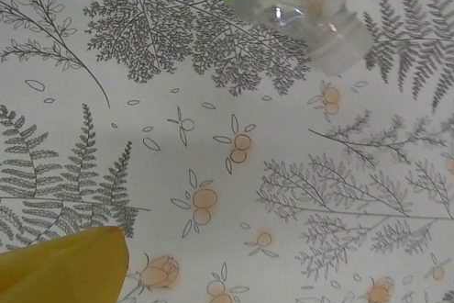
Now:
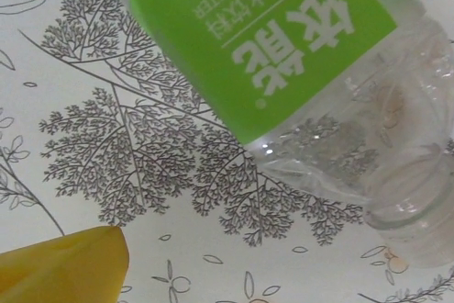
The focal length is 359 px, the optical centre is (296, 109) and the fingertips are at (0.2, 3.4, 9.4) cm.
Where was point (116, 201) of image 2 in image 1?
[139, 64]
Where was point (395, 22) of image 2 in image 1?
out of view
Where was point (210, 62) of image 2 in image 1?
out of view
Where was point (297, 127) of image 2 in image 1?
out of view
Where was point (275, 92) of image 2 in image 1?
out of view
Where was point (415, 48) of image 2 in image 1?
out of view
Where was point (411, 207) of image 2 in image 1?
[331, 26]
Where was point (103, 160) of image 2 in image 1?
[129, 35]
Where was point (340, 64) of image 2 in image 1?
out of view
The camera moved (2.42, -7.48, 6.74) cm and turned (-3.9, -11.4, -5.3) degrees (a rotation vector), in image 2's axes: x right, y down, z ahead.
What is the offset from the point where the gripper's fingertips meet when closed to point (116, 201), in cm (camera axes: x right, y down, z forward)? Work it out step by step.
In image 1: (139, 64)
Lens distortion: small
With the camera's turn undone = (139, 64) rotated by (3.9, 11.4, 5.3) degrees = (222, 32)
Shift in y = 32 - 201 = -169 px
Pixels from centre = 32 - 109 = -77 px
Depth = (focal length · move down - pixels from centre · move ahead) / shift = (359 · (-7.48) - (-77) · 6.74) / (-169) = (-2685.32 - (-518.98)) / (-169) = -2166.34 / (-169) = 12.8 cm
Right of the camera = (x - centre x) · depth / focal length = (116 - 296) · 12.8 / 359 = -6.4 cm
Down from the camera = (y - centre y) · depth / focal length = (201 - 109) · 12.8 / 359 = 3.3 cm
Offset = (right, down, depth) - fingertips = (-6.4, 3.3, 12.8) - (0.2, 3.4, 9.4) = (-6.6, -0.1, 3.4) cm
Between the fingers? no
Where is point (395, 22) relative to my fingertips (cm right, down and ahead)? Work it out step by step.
In image 1: out of view, so can't triangulate
Estimated depth ≈ 7.9 cm
Right of the camera = (x - centre x) · depth / focal length = (395 - 296) · 7.9 / 359 = 2.2 cm
Down from the camera = (y - centre y) · depth / focal length = (22 - 109) · 7.9 / 359 = -1.9 cm
Offset = (right, down, depth) - fingertips = (2.2, -1.9, 7.9) - (0.2, 3.4, 9.4) = (2.0, -5.3, -1.5) cm
Between the fingers? no
